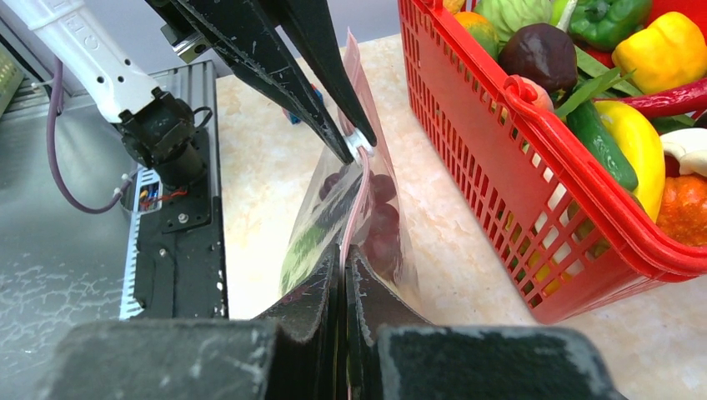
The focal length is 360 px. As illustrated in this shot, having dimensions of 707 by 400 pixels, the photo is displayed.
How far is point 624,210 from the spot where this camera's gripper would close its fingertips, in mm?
155

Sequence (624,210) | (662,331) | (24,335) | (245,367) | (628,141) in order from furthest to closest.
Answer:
(24,335), (662,331), (628,141), (624,210), (245,367)

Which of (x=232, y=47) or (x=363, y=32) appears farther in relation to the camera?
(x=363, y=32)

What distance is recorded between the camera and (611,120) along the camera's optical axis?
322mm

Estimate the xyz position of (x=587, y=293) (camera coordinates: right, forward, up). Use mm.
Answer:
(178, 271, -69)

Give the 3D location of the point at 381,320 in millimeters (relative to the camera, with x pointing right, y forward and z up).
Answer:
(6, 76, -25)

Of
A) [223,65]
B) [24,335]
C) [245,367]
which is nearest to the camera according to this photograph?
[245,367]

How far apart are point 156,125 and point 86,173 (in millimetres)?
254

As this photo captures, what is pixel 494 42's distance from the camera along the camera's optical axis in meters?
0.383

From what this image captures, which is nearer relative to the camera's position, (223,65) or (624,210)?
(624,210)

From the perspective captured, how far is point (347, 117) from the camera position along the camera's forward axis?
0.163m

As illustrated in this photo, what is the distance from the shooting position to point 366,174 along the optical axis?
15.5 centimetres

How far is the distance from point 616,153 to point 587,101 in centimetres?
6.2

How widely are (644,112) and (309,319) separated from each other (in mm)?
406

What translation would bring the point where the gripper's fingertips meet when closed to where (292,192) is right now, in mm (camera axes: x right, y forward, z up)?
(-86, 379, 36)

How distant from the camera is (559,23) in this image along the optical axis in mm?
454

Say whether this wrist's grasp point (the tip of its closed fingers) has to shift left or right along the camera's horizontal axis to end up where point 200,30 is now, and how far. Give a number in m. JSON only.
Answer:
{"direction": "left", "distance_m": 0.056}

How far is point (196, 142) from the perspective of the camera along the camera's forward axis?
59.4 centimetres

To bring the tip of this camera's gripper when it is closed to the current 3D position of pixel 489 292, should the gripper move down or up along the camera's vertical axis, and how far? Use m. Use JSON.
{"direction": "down", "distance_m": 0.084}

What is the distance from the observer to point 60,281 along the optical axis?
47.2 cm

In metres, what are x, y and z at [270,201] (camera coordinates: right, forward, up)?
(-0.120, 0.522, 0.002)

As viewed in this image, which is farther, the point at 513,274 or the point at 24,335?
the point at 24,335

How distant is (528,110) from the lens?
0.236 meters

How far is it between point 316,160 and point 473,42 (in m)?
0.310

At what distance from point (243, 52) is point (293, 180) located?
0.416 metres

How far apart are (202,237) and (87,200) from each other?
21.7 cm

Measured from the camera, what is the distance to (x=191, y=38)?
0.534ft
